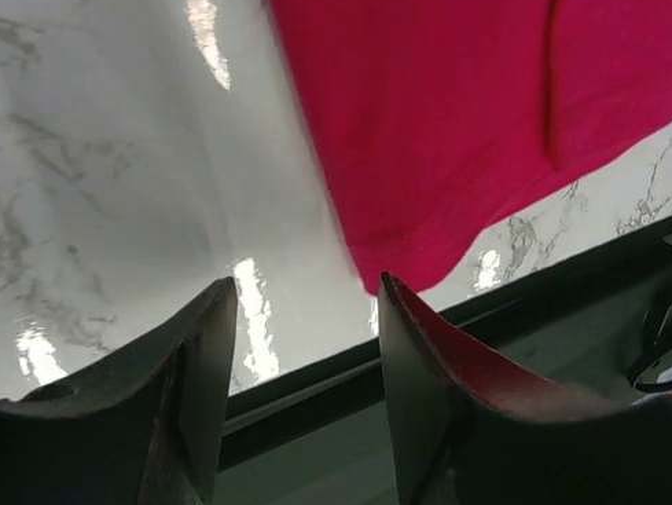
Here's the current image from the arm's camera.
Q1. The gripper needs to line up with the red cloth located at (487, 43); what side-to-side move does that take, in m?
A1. 0.053 meters to the right

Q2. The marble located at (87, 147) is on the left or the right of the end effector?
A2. Left

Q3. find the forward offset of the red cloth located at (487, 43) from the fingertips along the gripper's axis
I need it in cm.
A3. 5.8 centimeters

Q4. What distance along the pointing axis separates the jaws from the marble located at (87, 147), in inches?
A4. 0.5 inches

